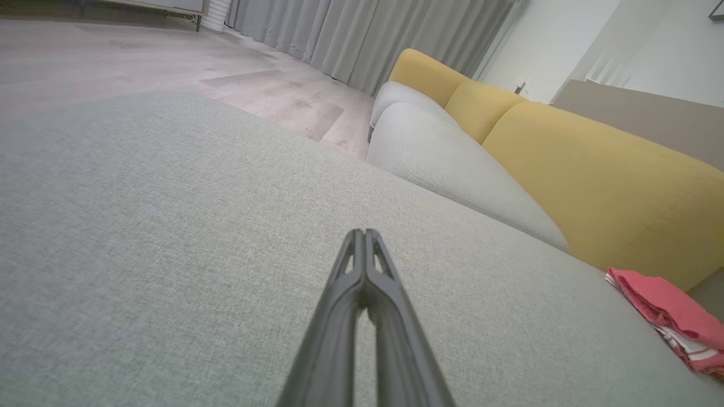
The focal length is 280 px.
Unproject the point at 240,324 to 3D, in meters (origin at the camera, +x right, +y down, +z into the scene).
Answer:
(-0.072, 0.064, 0.164)

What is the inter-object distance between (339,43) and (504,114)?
7.753 feet

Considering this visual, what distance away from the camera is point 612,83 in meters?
1.52

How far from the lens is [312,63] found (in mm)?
3224

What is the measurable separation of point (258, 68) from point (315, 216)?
2345 mm

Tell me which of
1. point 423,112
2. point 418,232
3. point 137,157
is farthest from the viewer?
point 423,112

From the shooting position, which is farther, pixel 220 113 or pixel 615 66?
pixel 615 66

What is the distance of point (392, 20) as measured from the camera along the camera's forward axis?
9.711 ft

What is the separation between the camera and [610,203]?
2.426ft

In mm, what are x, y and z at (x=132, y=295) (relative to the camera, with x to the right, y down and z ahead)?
(-129, 44, 151)

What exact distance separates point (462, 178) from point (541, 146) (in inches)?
25.88

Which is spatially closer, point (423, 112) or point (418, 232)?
point (418, 232)

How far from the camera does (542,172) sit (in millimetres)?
1039

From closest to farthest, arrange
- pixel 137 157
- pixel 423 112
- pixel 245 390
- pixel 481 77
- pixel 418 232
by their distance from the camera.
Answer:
pixel 245 390, pixel 137 157, pixel 418 232, pixel 423 112, pixel 481 77

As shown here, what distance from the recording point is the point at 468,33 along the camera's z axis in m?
2.97

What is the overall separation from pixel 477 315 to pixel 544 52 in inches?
94.19

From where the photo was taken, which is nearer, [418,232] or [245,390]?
[245,390]

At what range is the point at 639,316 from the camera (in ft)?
1.37

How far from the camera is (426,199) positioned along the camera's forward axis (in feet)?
1.40

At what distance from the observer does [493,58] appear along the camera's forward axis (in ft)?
9.16

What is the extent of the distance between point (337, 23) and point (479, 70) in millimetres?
1646

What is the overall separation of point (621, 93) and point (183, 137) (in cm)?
166.5

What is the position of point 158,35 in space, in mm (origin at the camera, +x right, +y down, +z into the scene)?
(-1350, -1210, 1770)
